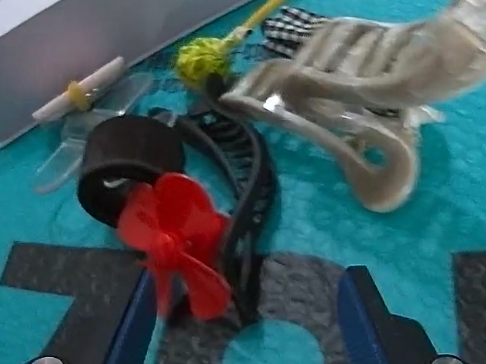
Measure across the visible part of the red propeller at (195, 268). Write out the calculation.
Actual span: about 4.7 cm
Endpoints: (151, 184), (220, 316)
Span in pixels = sqrt((220 - 151)^2 + (316 - 184)^2) = 149 px
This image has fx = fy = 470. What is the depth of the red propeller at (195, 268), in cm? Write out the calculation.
Depth = focal length * actual span / span in pixels = 470 * 4.7 / 149 = 14.8 cm
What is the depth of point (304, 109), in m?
0.160
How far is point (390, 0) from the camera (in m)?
0.247
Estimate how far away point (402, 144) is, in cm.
15.3
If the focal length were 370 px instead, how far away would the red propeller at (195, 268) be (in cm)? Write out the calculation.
Depth = focal length * actual span / span in pixels = 370 * 4.7 / 149 = 11.7 cm
